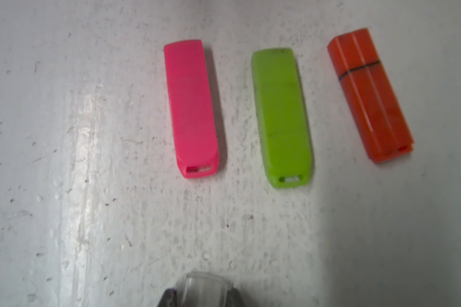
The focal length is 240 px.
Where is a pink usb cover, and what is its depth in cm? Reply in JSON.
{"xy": [192, 113], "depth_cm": 9.9}
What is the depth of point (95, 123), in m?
0.109
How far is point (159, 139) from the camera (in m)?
0.107
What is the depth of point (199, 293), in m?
0.098
